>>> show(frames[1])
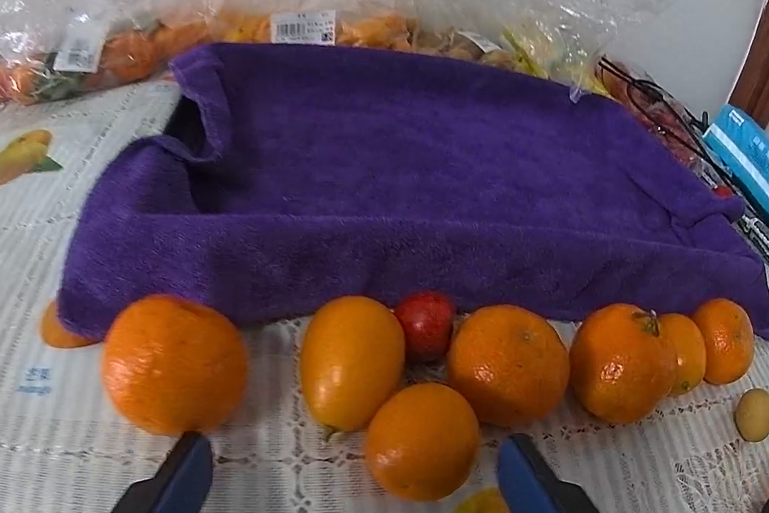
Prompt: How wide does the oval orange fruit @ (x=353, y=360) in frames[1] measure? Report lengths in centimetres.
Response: 3.1

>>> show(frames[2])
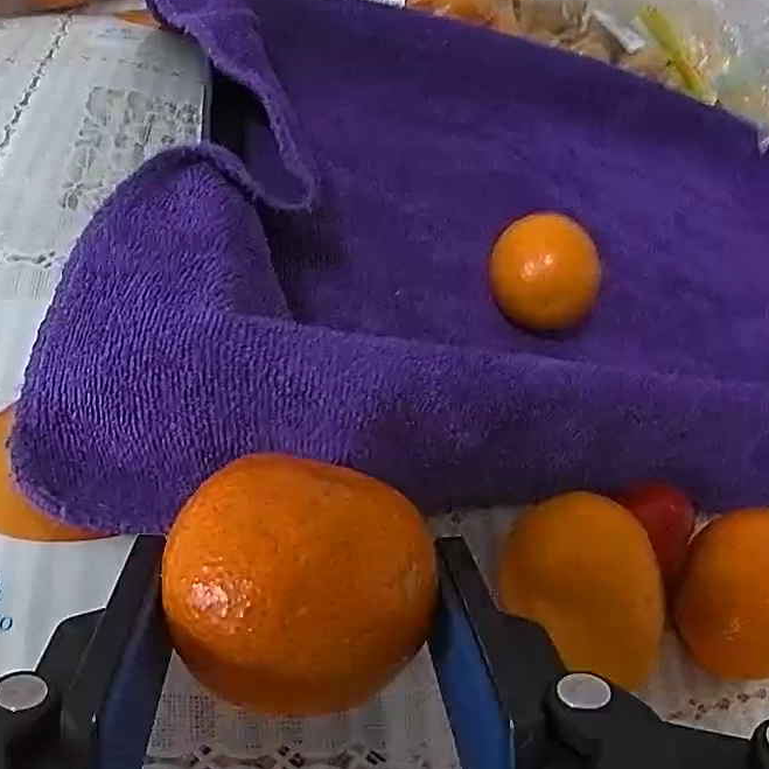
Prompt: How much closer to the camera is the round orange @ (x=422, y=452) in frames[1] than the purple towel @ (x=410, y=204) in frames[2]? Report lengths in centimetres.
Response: 11.6

